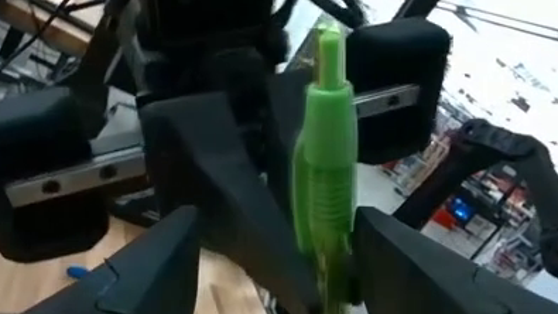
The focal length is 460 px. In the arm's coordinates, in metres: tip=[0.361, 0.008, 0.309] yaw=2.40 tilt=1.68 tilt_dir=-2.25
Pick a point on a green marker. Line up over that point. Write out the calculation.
Green marker: pixel (325, 153)
Where the gripper would land: (284, 231)
Error right in the image ≈ -0.004 m
Error up in the image ≈ -0.008 m (measured parallel to the ground, though from here the point appears above the landing spot)
Image right, in the arm's axes = (cos(yaw), sin(yaw)) = (cos(2.40), sin(2.40)) = (-0.737, 0.675)
Image up, in the arm's axes = (-sin(yaw), cos(yaw)) = (-0.675, -0.737)
Move = error right × image right + error up × image up = -0.004 × (-0.737, 0.675) + (-0.008) × (-0.675, -0.737) = (0.008, 0.003) m
New position = tip + move = (0.361, 0.008) + (0.008, 0.003) = (0.369, 0.011) m
Length of the move = √(0.008² + 0.003²) = 0.009 m
Lined up already (within 0.02 m)? 0.009 < 0.02, so yes
